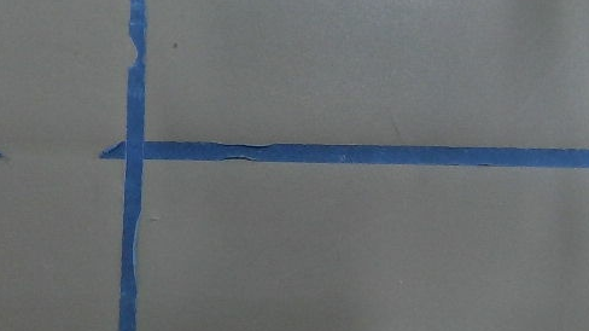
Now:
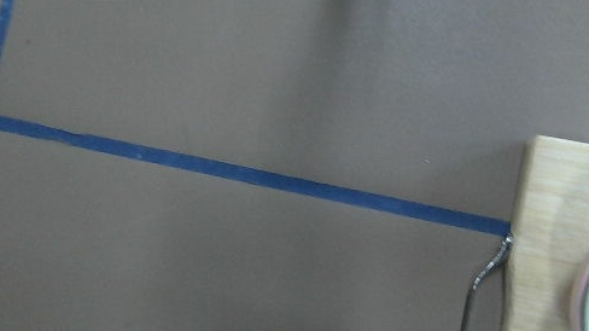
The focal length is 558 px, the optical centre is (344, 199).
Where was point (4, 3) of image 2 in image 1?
[134, 4]
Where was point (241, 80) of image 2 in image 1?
[446, 44]
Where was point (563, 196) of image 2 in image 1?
out of view
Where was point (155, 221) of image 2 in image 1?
[377, 232]
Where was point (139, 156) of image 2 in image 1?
[342, 158]
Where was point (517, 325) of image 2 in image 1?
out of view
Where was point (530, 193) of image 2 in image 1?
out of view
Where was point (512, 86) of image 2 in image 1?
out of view
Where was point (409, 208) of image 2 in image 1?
out of view
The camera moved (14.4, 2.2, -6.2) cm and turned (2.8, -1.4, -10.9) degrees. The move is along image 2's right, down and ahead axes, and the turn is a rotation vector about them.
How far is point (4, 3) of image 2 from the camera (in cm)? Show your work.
Same point in image 1: (134, 4)
Lens distortion: small
With the camera's turn undone = (134, 4) rotated by (-2.8, 1.4, 10.9) degrees = (190, 2)
Parallax in x = 190 - 4 = 186 px
Pixels from centre = 190 - 344 = -154 px
Depth = (focal length * move right - pixels from centre * move ahead) / parallax = (558 * 14.4 - (-154) * (-6.2)) / 186 = (8035.2 - 954.8) / 186 = 7080.4 / 186 = 38.1 cm
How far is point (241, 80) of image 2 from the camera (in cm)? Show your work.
Same point in image 1: (446, 44)
Lens distortion: small
With the camera's turn undone = (446, 44) rotated by (-2.8, 1.4, 10.9) degrees = (484, 95)
Parallax in x = 484 - 241 = 243 px
Pixels from centre = 484 - 344 = 140 px
Depth = (focal length * move right - pixels from centre * move ahead) / parallax = (558 * 14.4 - 140 * (-6.2)) / 243 = (8035.2 - (-868)) / 243 = 8903.2 / 243 = 36.6 cm
